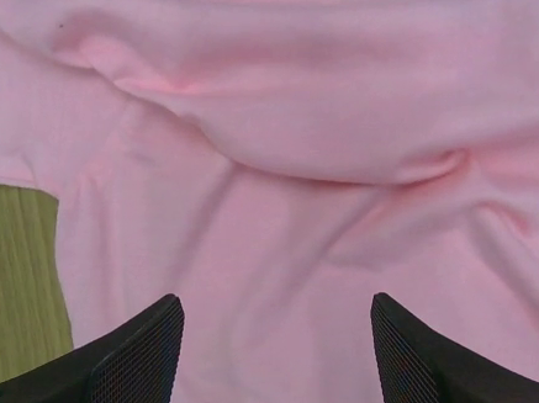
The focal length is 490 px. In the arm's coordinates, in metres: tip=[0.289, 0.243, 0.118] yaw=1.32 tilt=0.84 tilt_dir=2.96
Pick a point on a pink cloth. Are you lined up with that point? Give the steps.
Pink cloth: pixel (274, 139)
Spot straight below the gripper: (297, 273)
Offset right in the picture ≈ -0.010 m
Offset up in the picture ≈ 0.067 m
Picture right, in the arm's axes = (cos(yaw), sin(yaw)) = (cos(1.32), sin(1.32)) = (0.248, 0.969)
Picture up, in the arm's axes = (-sin(yaw), cos(yaw)) = (-0.969, 0.248)
Move = offset right · picture right + offset up · picture up = -0.010 · (0.248, 0.969) + 0.067 · (-0.969, 0.248) = (-0.067, 0.007) m
Target = tip + move = (0.289, 0.243) + (-0.067, 0.007) = (0.222, 0.250) m
Length of the move = √((-0.067)² + 0.007²) = 0.067 m
Lined up (within 0.02 m)? 0.067 ≥ 0.02, so no
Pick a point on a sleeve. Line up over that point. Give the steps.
Sleeve: pixel (22, 118)
Spot straight below the gripper: (297, 273)
Offset right in the picture ≈ -0.145 m
Offset up in the picture ≈ 0.084 m
Picture right, in the arm's axes = (cos(yaw), sin(yaw)) = (cos(1.32), sin(1.32)) = (0.248, 0.969)
Picture up, in the arm's axes = (-sin(yaw), cos(yaw)) = (-0.969, 0.248)
Move = offset right · picture right + offset up · picture up = -0.145 · (0.248, 0.969) + 0.084 · (-0.969, 0.248) = (-0.117, -0.120) m
Target = tip + move = (0.289, 0.243) + (-0.117, -0.120) = (0.172, 0.123) m
Length of the move = √((-0.117)² + (-0.120)²) = 0.168 m
Lined up before moving (within 0.02 m)? 0.168 ≥ 0.02, so no
